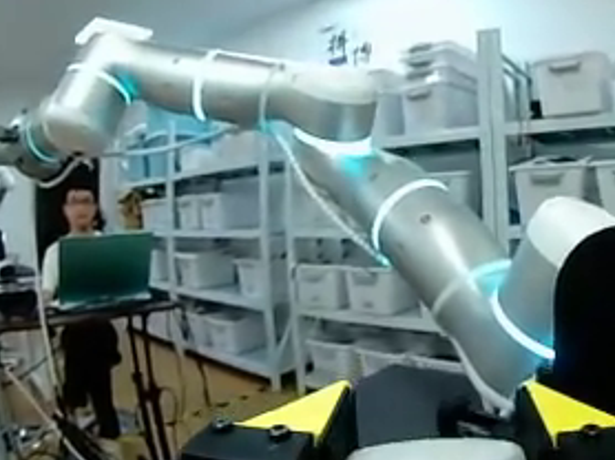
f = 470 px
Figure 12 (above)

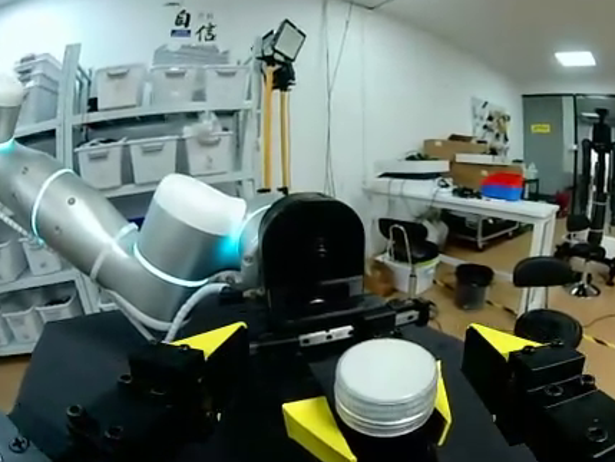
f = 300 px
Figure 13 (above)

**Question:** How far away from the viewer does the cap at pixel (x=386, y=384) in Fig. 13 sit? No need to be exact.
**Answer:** I'd estimate 0.1 m.

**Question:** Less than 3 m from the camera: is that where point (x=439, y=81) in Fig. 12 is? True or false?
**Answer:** true

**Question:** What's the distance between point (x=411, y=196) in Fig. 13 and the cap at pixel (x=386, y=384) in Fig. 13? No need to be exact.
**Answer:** Best guess: 2.1 m.

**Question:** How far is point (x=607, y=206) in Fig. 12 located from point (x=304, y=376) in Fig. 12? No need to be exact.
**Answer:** ~1.7 m

